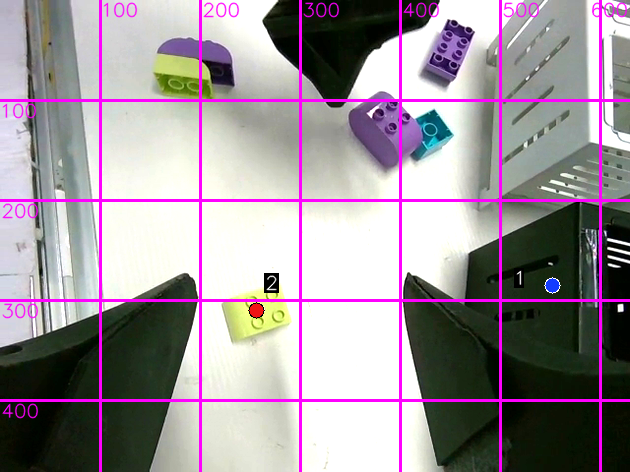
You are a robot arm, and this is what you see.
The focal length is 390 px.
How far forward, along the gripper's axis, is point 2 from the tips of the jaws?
0.061 m
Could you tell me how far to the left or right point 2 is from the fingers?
left by 0.038 m
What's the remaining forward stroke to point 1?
0.042 m
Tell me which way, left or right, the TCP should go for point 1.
right
